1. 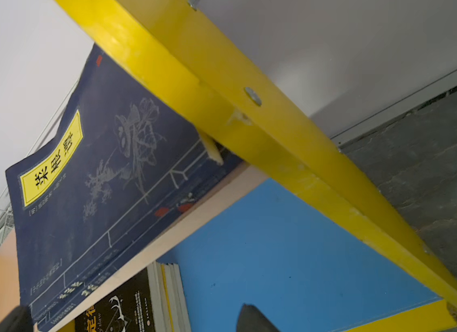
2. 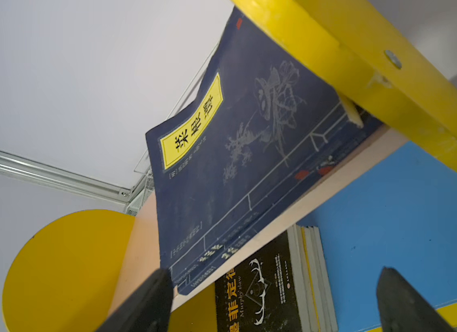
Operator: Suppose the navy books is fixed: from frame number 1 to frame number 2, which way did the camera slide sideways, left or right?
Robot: left
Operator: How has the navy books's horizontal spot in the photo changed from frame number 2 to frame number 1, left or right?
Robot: left
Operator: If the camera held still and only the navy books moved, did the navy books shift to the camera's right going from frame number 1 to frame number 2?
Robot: yes
